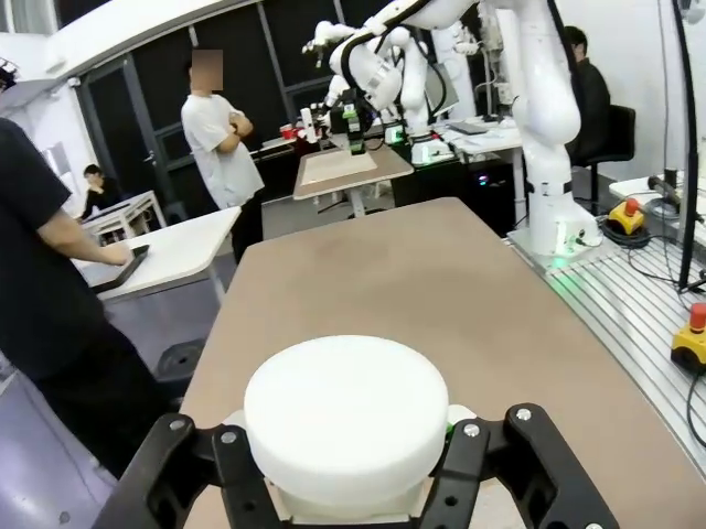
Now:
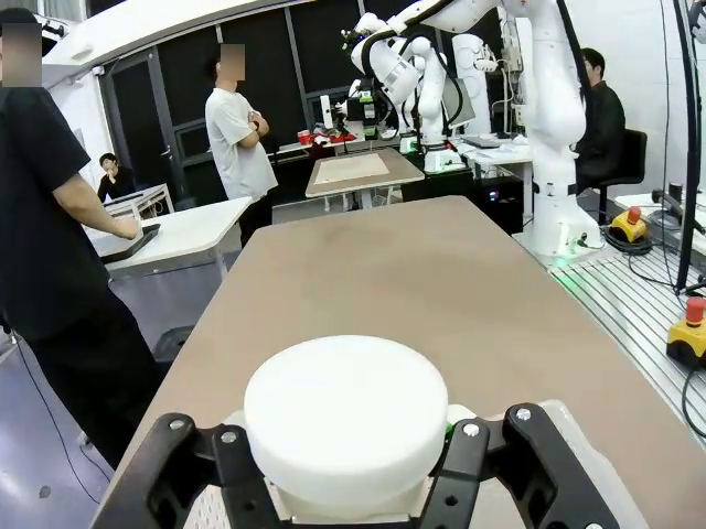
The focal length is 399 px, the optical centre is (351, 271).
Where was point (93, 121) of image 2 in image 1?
[73, 133]
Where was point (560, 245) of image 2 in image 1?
[558, 244]
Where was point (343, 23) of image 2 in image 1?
[319, 15]
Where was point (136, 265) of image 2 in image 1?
[128, 292]
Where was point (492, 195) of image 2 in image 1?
[482, 179]
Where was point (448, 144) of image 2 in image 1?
[434, 135]
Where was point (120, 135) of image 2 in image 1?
[102, 144]
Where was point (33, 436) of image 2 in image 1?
[44, 462]
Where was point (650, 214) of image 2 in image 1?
[647, 203]
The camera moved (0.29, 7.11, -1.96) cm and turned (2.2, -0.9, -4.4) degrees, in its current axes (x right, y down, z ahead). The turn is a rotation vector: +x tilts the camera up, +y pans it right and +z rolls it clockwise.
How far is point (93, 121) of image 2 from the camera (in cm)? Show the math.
In image 1: (73, 133)
Lens distortion: too large to triangulate
Depth by eye ≈ 392.4 cm
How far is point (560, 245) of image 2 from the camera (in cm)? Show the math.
In image 1: (558, 244)
Lens distortion: too large to triangulate
Depth by eye ≈ 89.6 cm
